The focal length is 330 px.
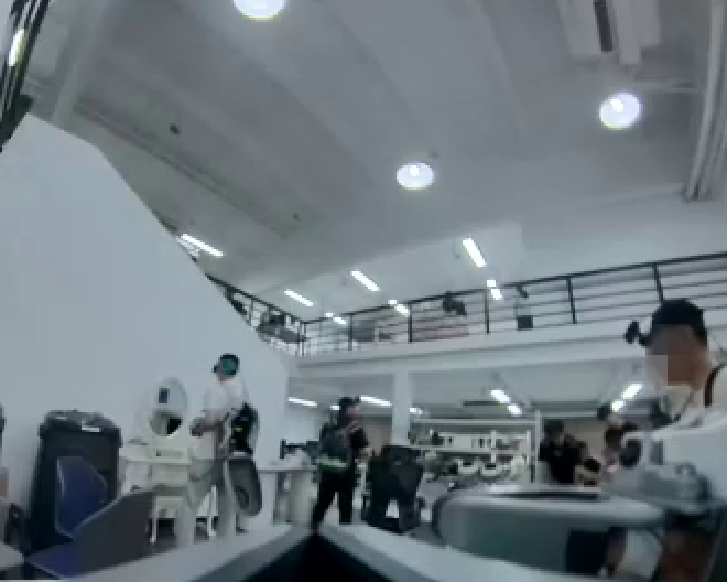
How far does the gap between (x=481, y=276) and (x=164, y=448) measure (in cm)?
835.5

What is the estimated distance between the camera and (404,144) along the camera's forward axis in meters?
6.11

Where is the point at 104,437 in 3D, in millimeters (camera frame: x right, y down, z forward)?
(-1741, 934, 1669)

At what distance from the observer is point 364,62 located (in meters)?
4.82

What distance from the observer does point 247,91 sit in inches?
202.15

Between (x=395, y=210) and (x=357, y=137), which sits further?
(x=395, y=210)

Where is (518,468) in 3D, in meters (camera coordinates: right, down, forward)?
(2.323, 2.413, 4.217)

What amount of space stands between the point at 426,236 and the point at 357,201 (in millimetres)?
1656

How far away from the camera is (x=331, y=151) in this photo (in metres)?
6.32

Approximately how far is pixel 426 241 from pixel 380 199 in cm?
134.2

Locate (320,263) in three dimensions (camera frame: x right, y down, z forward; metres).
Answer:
(-1.038, -0.693, 8.227)

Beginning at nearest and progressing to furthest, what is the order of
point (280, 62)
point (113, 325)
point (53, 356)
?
point (53, 356)
point (113, 325)
point (280, 62)

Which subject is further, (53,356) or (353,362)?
(353,362)

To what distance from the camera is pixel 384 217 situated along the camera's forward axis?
299.11 inches

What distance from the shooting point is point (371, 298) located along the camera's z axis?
9.90 metres

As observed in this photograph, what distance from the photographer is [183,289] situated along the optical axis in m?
3.36

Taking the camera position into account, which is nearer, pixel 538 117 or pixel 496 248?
pixel 538 117

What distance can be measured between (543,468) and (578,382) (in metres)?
3.44

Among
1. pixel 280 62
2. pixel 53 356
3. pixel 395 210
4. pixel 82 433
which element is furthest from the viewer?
pixel 395 210

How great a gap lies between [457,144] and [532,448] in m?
5.12

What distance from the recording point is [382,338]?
647.5 cm

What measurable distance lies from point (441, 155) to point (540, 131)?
69.24 inches

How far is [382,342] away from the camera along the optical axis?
6454 mm
